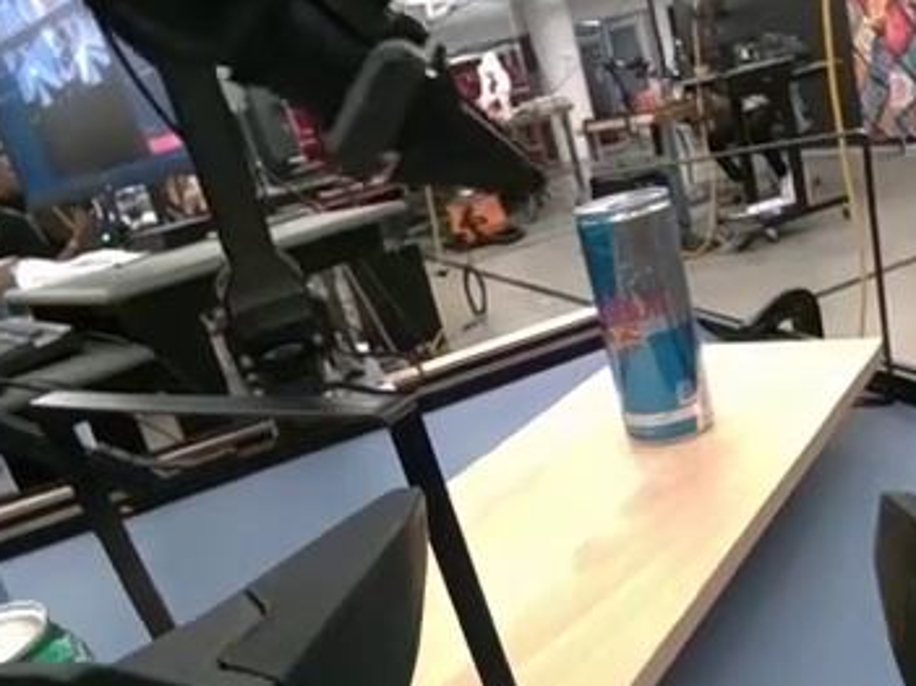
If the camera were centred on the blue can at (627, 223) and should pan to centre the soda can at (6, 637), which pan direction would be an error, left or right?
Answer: right
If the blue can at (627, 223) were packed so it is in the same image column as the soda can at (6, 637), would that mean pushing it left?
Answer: yes
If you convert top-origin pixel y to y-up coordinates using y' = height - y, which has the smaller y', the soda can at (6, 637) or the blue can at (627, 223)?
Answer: the soda can
